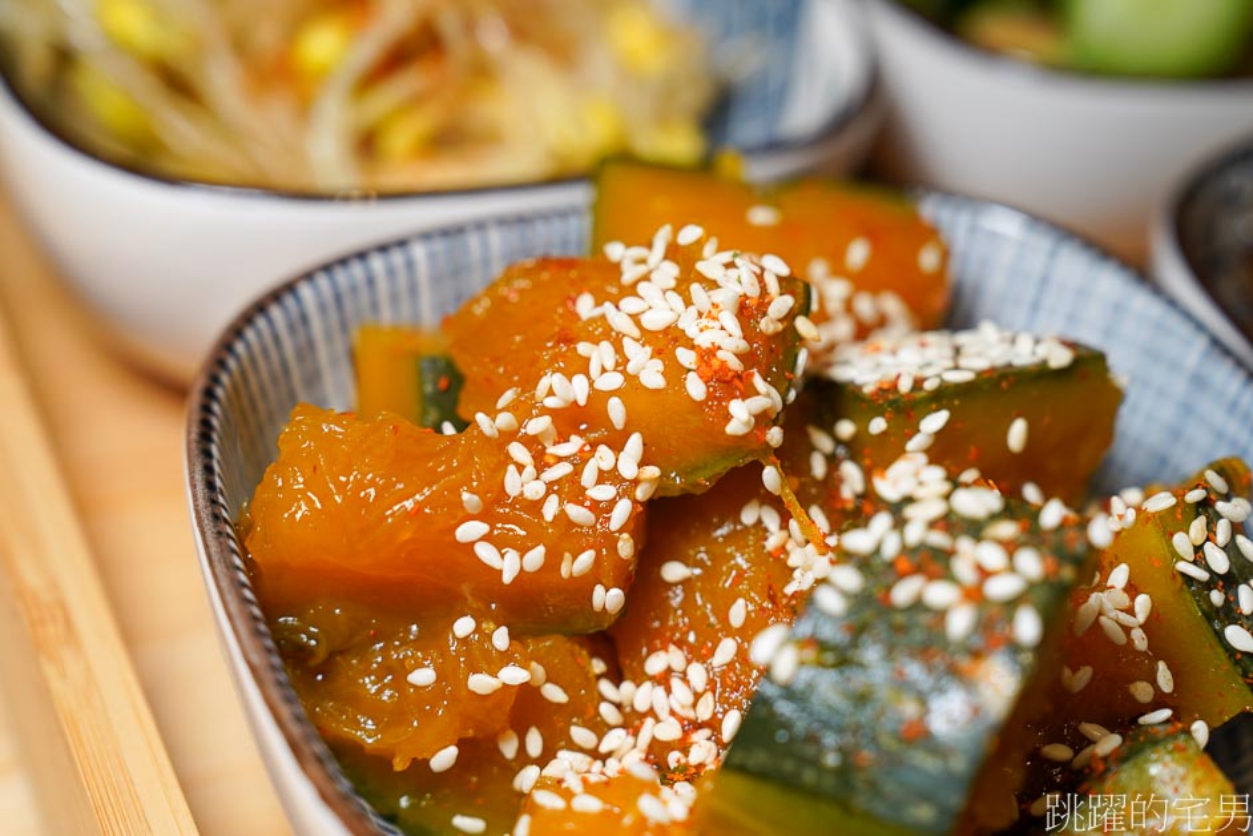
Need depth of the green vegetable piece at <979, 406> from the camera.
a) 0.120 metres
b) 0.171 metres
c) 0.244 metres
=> b
